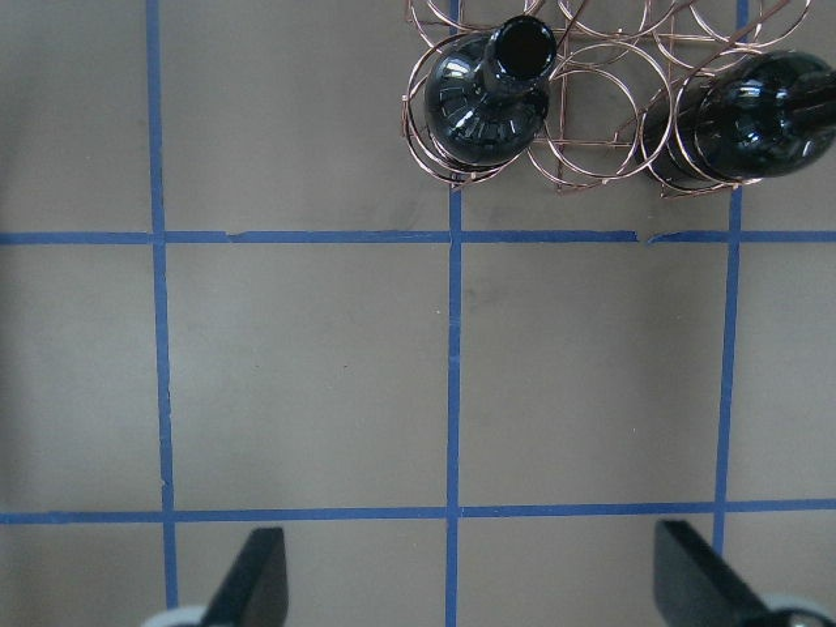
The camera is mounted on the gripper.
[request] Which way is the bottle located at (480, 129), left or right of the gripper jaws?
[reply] right
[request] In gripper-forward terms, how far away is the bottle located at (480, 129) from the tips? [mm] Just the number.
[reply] 184
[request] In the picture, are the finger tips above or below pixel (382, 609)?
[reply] above
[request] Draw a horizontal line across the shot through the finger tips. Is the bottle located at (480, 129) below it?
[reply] no
